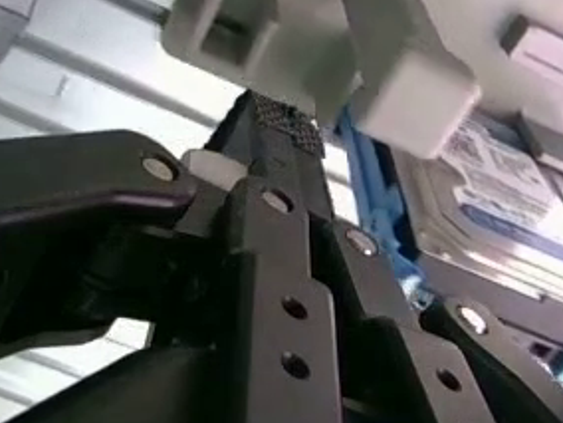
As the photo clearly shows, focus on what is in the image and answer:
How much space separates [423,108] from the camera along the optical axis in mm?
229

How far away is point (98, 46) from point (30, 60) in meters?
0.034

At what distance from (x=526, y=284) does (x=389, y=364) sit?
0.169 metres

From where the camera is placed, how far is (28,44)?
0.365m

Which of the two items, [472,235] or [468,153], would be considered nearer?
[472,235]

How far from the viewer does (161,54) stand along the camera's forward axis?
0.370 meters

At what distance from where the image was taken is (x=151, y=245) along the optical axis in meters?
0.113

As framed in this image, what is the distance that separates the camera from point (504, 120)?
0.385m

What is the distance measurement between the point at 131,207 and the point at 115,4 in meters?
0.272

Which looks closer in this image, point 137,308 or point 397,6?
point 137,308

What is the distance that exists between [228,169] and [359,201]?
15.6cm

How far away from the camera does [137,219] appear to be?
0.358 feet

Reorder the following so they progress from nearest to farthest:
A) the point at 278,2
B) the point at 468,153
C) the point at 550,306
the point at 550,306
the point at 468,153
the point at 278,2

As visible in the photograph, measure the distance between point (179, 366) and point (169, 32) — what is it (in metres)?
0.290

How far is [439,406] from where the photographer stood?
0.305 feet

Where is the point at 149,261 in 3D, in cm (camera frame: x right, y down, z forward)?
(-1.9, 0.7, 11.4)

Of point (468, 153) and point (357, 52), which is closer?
point (357, 52)

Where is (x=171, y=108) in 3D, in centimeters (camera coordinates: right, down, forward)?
(-5.5, -5.1, 38.6)

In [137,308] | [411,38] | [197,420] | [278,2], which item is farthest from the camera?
[278,2]

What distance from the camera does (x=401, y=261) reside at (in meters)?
0.242

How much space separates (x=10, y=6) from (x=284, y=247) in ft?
0.909

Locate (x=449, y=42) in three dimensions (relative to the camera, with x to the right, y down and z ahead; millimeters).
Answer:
(76, -77, 363)

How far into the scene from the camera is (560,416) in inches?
4.37
